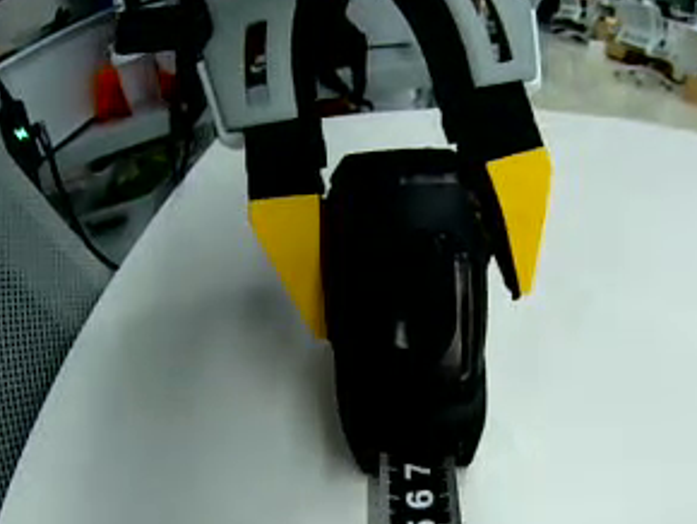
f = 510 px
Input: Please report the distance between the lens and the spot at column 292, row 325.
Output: It's roughly 9.3 inches from the lens.
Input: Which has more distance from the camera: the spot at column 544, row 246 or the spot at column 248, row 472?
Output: The spot at column 544, row 246 is further.
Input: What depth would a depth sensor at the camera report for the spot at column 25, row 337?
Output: The depth is 10.3 inches.
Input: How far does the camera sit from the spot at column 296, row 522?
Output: Somewhere near 5.8 inches.
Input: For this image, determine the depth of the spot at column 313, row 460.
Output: About 6.6 inches from the camera.
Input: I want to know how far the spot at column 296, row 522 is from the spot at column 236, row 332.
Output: They're about 4.3 inches apart.
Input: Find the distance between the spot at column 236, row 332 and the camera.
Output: Around 9.4 inches.
